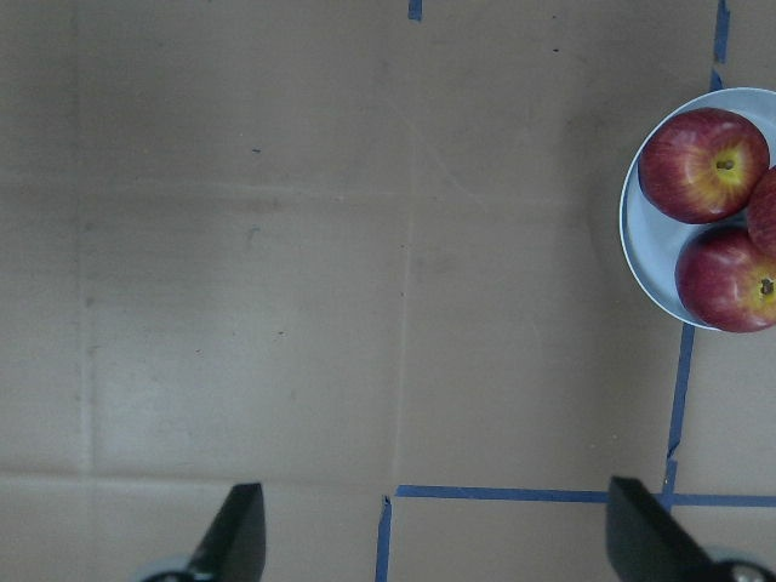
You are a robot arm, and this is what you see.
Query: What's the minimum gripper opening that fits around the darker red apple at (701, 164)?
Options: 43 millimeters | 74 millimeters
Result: 74 millimeters
